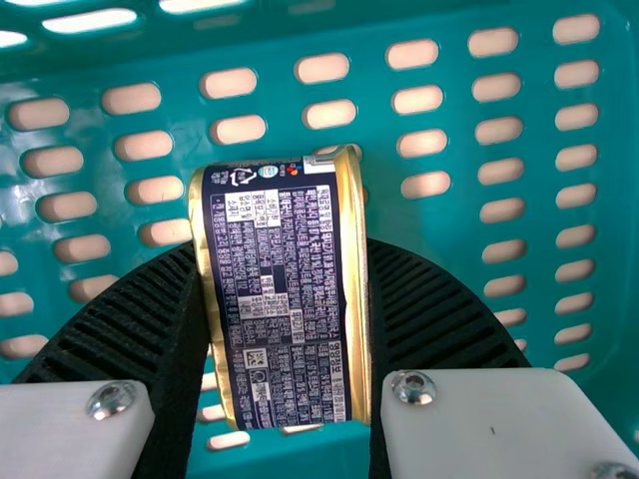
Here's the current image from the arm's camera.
The actual distance between the can at (277, 299) and the spot at (493, 438) is close to 2.7 inches.
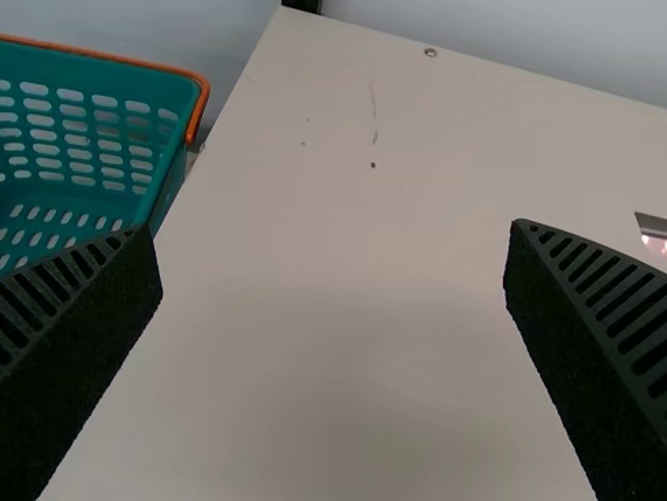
The actual distance between the basket at (78, 59) and the spot at (272, 108) is close to 8.7 inches.
